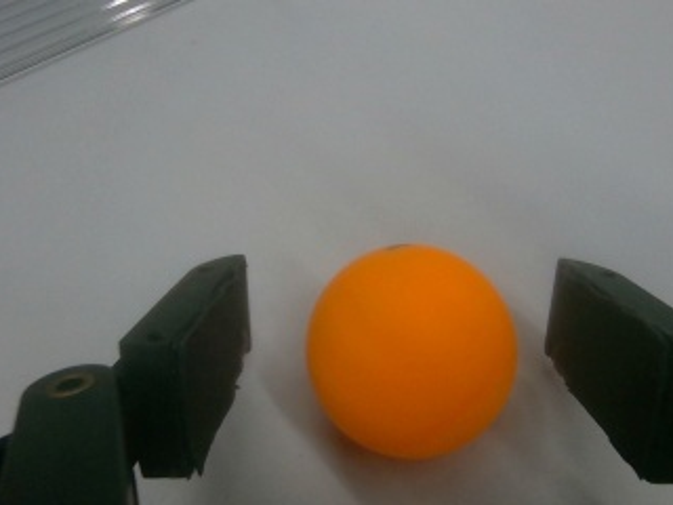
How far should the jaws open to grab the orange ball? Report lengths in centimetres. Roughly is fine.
4 cm
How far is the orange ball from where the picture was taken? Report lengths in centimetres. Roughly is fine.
8 cm
